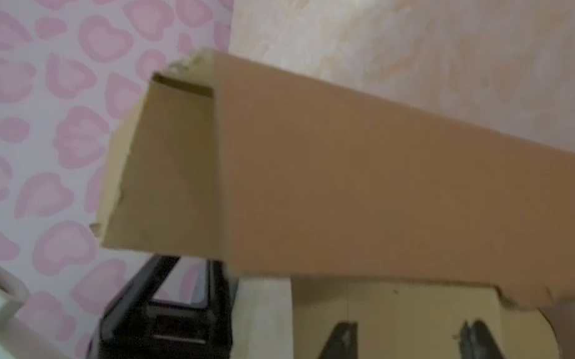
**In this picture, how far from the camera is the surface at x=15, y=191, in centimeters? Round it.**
72cm from the camera.

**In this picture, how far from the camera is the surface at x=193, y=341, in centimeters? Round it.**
27cm from the camera.

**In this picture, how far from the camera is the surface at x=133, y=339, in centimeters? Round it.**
26cm from the camera.

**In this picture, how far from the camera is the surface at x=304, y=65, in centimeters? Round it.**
49cm from the camera.

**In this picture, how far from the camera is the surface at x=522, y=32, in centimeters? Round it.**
22cm from the camera.

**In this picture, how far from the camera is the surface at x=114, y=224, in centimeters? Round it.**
14cm from the camera.

